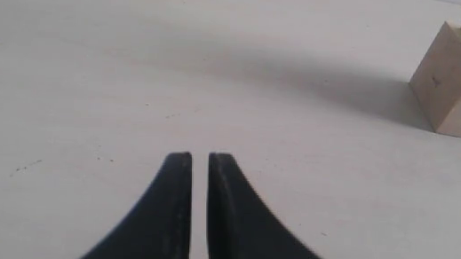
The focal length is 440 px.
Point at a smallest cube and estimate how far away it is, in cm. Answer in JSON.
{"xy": [449, 79], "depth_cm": 41.0}
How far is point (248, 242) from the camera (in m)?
0.075
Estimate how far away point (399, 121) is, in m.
0.422
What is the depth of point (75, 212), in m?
0.290
